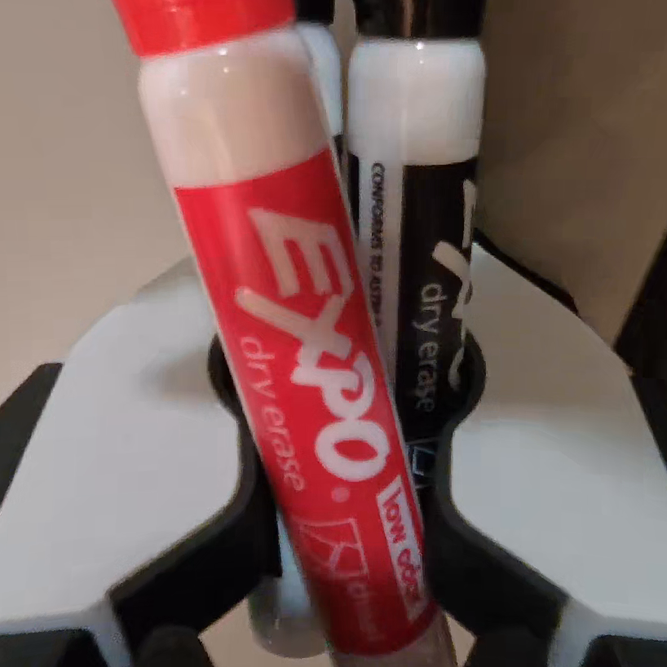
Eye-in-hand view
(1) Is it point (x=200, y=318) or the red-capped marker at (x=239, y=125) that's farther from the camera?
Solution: point (x=200, y=318)
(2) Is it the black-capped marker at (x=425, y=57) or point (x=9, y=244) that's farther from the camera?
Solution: point (x=9, y=244)
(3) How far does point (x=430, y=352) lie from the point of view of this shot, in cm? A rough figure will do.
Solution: 9 centimetres
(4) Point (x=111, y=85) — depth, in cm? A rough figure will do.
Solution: 15 centimetres
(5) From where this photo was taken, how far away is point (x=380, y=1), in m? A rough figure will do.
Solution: 0.07 metres
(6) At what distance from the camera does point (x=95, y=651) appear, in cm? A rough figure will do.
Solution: 7 centimetres
